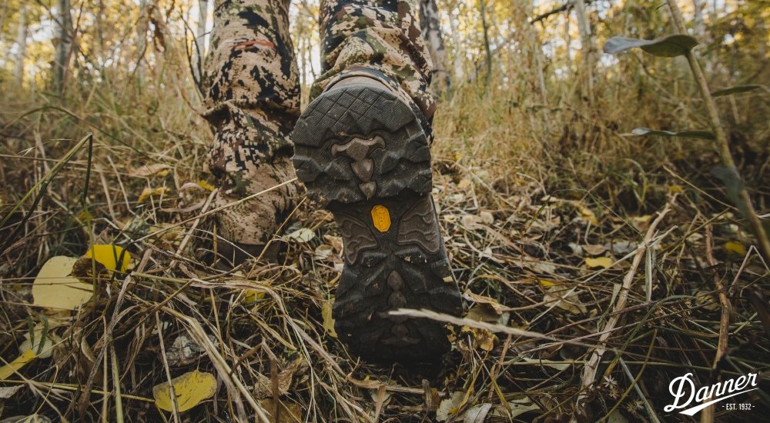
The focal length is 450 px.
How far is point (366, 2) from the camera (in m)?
0.574
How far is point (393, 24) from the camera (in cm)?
57.0
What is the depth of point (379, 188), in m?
0.444
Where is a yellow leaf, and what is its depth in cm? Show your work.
Position in the image: (185, 391)
Opposite edges: (155, 401), (215, 381)
Size in pixels = sqrt((215 - 155)^2 + (401 - 381)^2) = 63 px
Physical size: about 5.7 cm
Distance = focal length * physical size / size in pixels = 450 * 5.7 / 63 = 40.7 cm
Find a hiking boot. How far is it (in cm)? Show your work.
Position in the image: (379, 219)
Opposite edges: (347, 78), (412, 362)
Size in pixels = sqrt((412 - 347)^2 + (362 - 78)^2) = 291 px
Physical size: about 29.5 cm
Distance = focal length * physical size / size in pixels = 450 * 29.5 / 291 = 45.6 cm
